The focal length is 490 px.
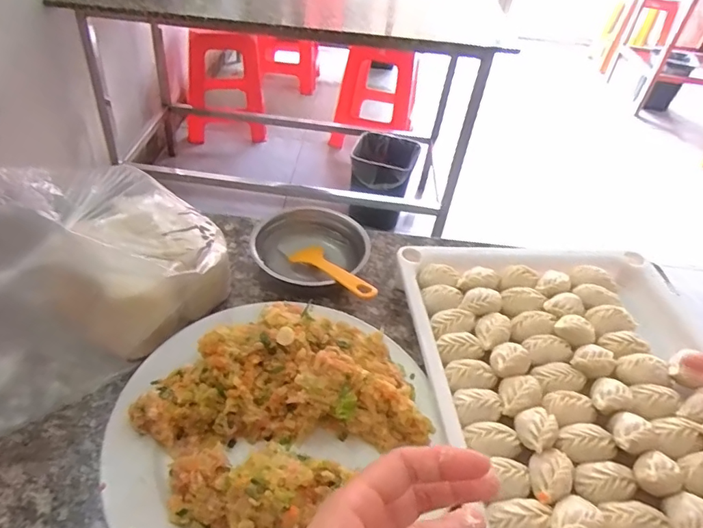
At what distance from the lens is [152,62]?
1726 mm

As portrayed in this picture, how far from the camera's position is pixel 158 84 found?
5.966 feet

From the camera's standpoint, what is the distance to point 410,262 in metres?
0.491

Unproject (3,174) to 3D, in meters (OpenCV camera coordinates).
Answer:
(-0.310, -0.079, 0.410)

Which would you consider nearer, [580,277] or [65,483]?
[65,483]

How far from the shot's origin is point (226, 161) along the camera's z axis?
85.98 inches

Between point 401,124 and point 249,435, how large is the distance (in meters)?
1.841

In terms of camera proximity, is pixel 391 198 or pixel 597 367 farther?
pixel 391 198

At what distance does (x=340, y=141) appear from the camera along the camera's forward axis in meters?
2.211

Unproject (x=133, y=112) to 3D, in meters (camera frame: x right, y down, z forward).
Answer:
(-0.802, -0.558, 1.730)

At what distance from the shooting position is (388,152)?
5.831ft

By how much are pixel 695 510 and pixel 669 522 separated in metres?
0.017

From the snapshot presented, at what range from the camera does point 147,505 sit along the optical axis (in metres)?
0.318

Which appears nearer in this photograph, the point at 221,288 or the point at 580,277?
the point at 221,288

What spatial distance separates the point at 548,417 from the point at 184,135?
207.3 centimetres

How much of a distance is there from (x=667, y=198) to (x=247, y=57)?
6.160ft

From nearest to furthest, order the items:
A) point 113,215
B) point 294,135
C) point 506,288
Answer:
point 113,215, point 506,288, point 294,135

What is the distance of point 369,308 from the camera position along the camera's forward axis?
502mm

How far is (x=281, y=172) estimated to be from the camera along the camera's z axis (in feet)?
7.280

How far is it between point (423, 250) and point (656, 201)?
207.9 centimetres

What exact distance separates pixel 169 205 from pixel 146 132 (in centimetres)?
156.1

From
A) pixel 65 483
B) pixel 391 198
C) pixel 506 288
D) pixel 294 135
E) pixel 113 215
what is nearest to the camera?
pixel 65 483

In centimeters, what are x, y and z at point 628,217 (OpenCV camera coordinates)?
(111.0, -19.1, 209.3)
